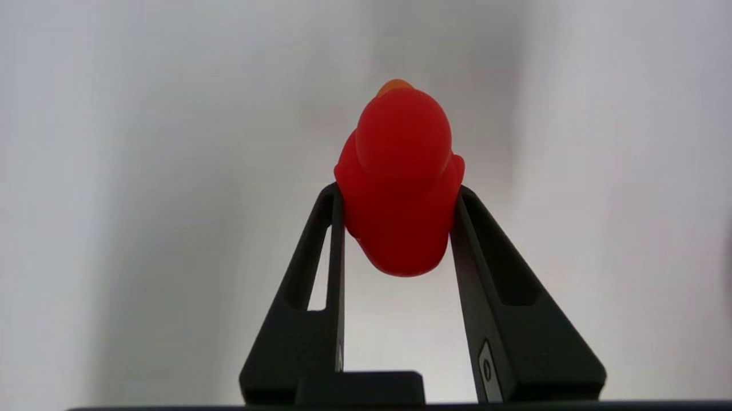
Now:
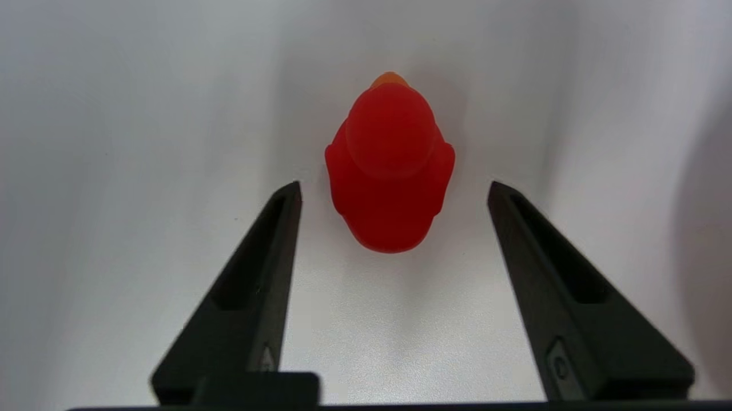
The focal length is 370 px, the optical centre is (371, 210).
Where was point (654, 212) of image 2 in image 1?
[709, 272]
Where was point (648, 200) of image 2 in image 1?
[701, 263]
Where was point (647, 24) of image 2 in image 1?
[678, 121]
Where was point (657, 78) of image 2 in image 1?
[694, 162]
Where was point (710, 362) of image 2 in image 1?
out of view
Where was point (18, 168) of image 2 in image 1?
[211, 283]
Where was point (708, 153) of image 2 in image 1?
out of view
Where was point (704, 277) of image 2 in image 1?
out of view
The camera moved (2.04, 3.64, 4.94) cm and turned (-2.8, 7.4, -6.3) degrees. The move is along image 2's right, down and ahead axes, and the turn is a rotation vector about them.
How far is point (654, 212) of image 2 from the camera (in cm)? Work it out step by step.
In image 1: (709, 272)
Lens distortion: small
With the camera's turn undone = (709, 272) rotated by (2.8, -7.4, 6.3) degrees = (621, 279)
Disparity in y = 279 − 212 = 67 px
Pixels from centre = 279 − 210 = 69 px
Depth = (focal length × move down − pixels from centre × move ahead) ÷ disparity = (370 × 3.64 − 69 × 4.94) ÷ 67 = (1346.8 − 340.86) ÷ 67 = 1005.94 ÷ 67 = 15.0 cm
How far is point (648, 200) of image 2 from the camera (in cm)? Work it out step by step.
In image 1: (701, 263)
Lens distortion: small
With the camera's turn undone = (701, 263) rotated by (2.8, -7.4, 6.3) degrees = (616, 270)
Disparity in y = 270 − 200 = 70 px
Pixels from centre = 270 − 210 = 60 px
Depth = (focal length × move down − pixels from centre × move ahead) ÷ disparity = (370 × 3.64 − 60 × 4.94) ÷ 70 = (1346.8 − 296.4) ÷ 70 = 1050.4 ÷ 70 = 15.0 cm
